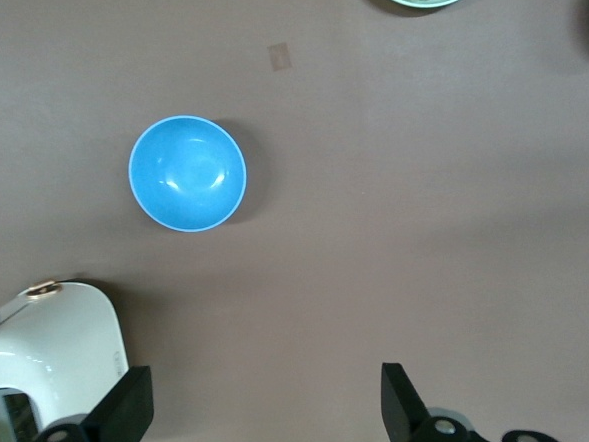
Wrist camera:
Operator: Give the straight-line distance between the blue bowl at <186, 170> and the tool tip.
A. 17.9 centimetres B. 37.2 centimetres
Robot: B
